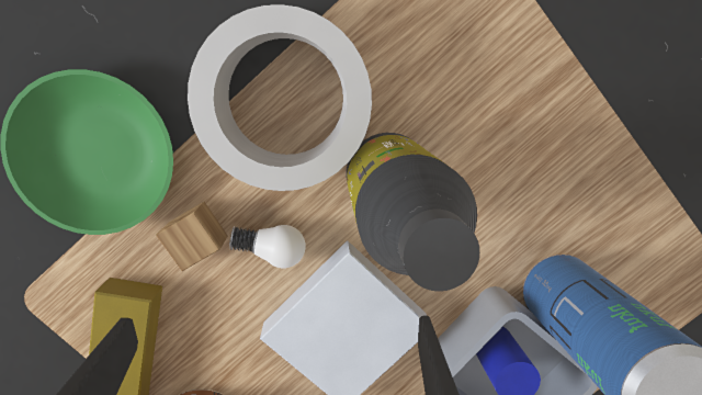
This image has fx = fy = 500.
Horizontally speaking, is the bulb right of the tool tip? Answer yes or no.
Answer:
No.
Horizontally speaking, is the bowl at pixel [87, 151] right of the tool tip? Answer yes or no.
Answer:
No.
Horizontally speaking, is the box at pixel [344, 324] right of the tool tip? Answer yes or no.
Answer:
Yes.
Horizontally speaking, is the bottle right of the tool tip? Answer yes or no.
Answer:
Yes.
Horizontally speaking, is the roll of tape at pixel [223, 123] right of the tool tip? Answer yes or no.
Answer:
No.
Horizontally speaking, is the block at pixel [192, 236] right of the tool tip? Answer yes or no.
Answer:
No.
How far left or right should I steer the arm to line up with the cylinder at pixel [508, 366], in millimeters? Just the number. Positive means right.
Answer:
+128
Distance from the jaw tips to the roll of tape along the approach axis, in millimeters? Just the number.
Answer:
165
